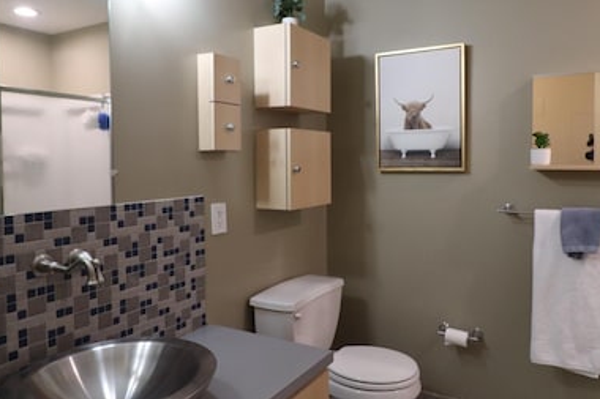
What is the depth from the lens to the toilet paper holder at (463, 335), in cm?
234.2
